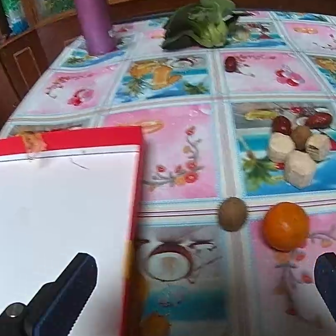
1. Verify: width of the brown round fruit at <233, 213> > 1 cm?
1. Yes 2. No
1
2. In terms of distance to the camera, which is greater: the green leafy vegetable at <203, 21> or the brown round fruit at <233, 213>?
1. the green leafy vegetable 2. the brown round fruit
1
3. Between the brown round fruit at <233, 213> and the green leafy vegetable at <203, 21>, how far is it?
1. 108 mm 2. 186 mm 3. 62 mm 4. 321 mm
4
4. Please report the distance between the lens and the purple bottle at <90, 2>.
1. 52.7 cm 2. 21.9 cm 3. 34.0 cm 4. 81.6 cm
3
